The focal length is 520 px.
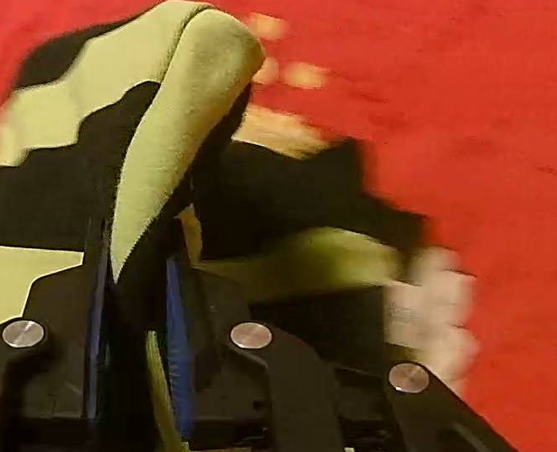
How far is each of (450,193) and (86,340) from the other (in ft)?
0.633

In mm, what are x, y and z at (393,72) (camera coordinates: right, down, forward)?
(65, -78, 266)

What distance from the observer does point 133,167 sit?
0.108m

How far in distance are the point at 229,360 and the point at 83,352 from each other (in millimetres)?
24

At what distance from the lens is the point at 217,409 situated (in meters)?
0.077

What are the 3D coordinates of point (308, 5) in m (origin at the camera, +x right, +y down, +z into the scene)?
(0.023, -0.133, 0.298)

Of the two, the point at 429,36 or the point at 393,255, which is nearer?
the point at 393,255

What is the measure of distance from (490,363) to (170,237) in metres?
0.159

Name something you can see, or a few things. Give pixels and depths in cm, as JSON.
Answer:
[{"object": "striped garment", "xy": [183, 109], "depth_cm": 11.2}]

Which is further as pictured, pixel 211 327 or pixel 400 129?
pixel 400 129

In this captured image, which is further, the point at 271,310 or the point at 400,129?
the point at 400,129

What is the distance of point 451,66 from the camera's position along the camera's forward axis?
0.846 feet

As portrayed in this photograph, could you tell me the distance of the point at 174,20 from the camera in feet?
0.406

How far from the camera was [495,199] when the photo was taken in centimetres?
22.7

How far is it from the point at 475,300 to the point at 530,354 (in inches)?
1.43

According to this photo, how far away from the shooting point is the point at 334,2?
0.963 ft

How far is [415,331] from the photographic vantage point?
0.217 m

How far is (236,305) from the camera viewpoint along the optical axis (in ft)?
0.313
